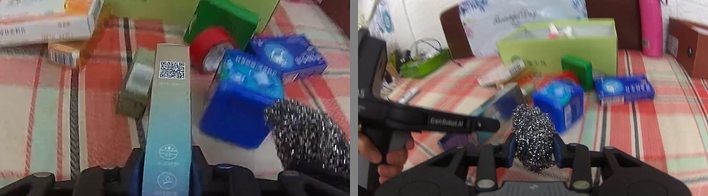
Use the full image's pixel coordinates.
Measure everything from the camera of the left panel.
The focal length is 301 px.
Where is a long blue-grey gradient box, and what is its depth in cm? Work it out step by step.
Position in the image: (168, 130)
Opposite edges: (145, 140), (191, 141)
Apparent span = √((191 - 145)² + (141 - 140)²) = 46 px
Actual span ≈ 2.2 cm
Depth = focal length · actual span / apparent span = 301 · 2.2 / 46 = 14.4 cm
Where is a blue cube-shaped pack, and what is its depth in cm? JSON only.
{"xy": [235, 106], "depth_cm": 21.9}
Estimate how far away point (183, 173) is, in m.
0.125
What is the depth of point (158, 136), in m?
0.139
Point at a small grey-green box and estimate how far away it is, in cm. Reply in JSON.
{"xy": [137, 85], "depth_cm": 23.1}
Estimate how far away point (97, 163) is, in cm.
20.1
